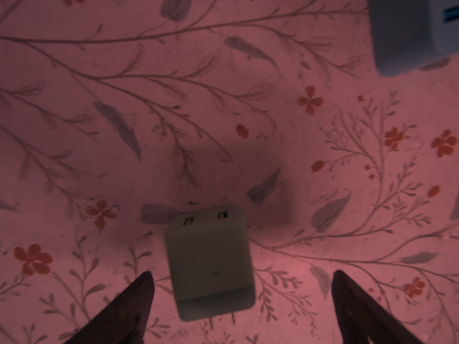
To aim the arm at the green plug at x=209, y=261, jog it 1.5 cm to the left and 1.1 cm up.
